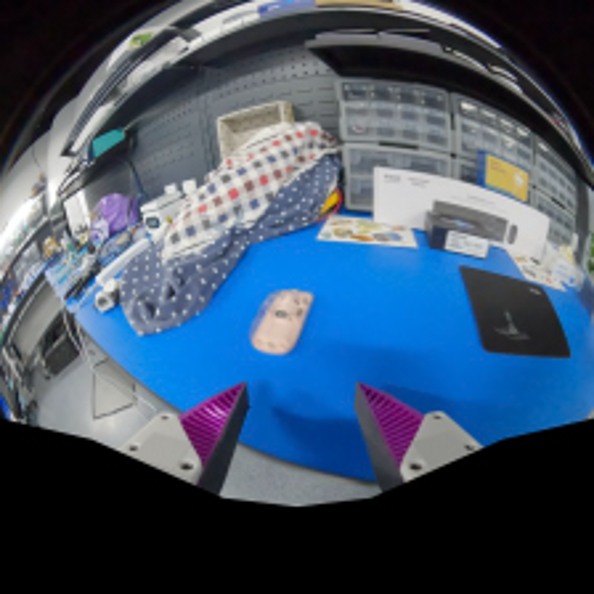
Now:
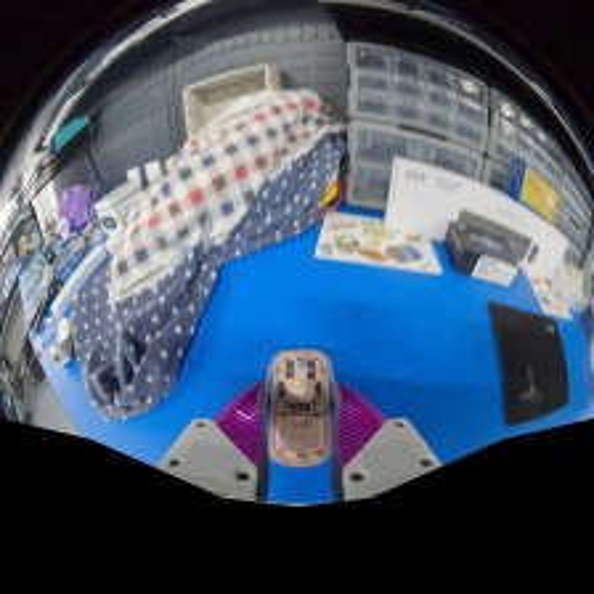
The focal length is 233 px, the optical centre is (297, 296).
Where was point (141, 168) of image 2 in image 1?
[179, 185]
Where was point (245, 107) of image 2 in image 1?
[265, 136]
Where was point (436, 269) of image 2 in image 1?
[412, 245]
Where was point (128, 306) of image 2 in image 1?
[178, 260]
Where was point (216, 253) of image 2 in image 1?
[245, 234]
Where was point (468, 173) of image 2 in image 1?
[439, 173]
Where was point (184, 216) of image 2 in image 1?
[224, 206]
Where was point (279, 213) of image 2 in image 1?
[291, 209]
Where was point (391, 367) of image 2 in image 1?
[365, 295]
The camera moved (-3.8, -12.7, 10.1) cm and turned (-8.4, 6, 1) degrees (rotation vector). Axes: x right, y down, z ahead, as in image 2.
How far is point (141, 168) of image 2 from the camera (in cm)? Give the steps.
Same point in image 1: (179, 185)
Lens distortion: too large to triangulate
Estimated depth ≈ 66.9 cm
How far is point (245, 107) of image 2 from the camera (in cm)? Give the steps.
Same point in image 1: (265, 136)
Lens distortion: too large to triangulate
Estimated depth ≈ 33.3 cm
